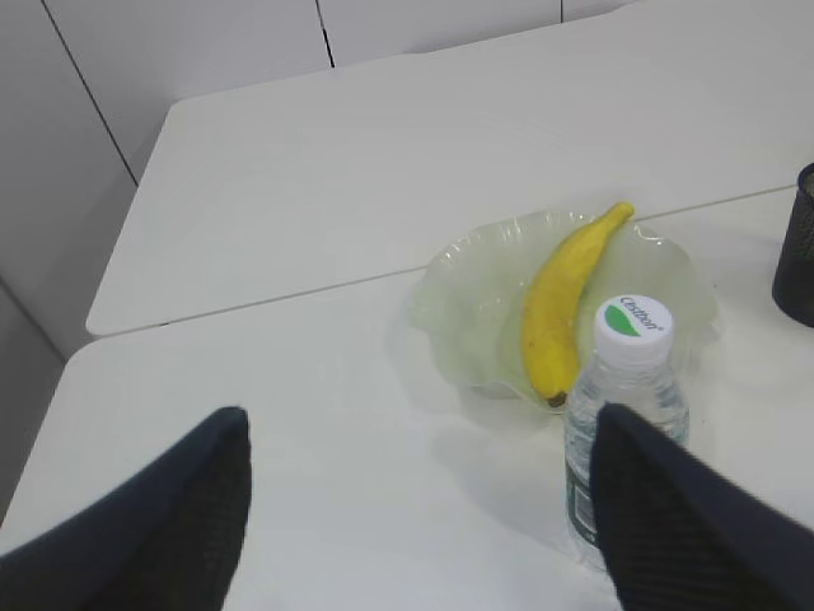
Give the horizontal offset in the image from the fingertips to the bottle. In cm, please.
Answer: 9.2 cm to the right
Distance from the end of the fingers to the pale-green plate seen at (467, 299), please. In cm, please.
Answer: 41.0 cm
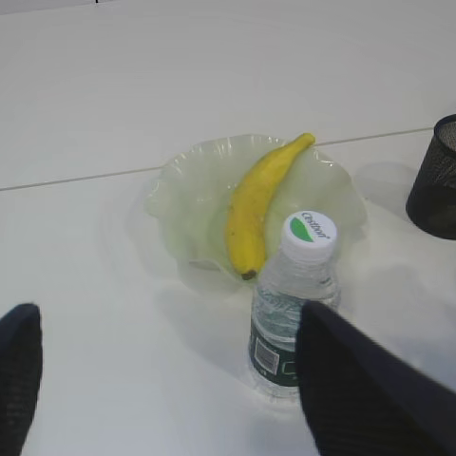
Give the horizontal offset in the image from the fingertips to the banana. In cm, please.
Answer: 9.4 cm to the right
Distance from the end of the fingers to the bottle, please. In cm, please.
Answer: 19.2 cm
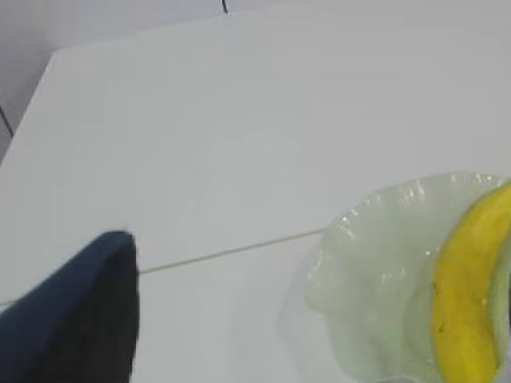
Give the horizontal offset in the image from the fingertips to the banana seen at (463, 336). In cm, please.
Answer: 8.8 cm to the right
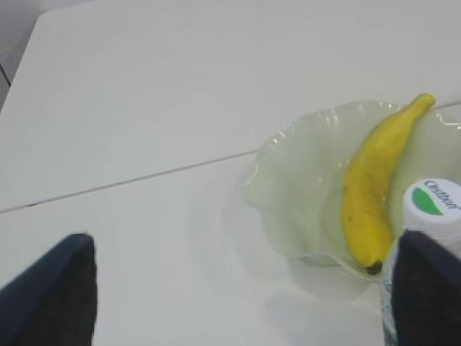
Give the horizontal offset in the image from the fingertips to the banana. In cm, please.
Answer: 11.6 cm to the right
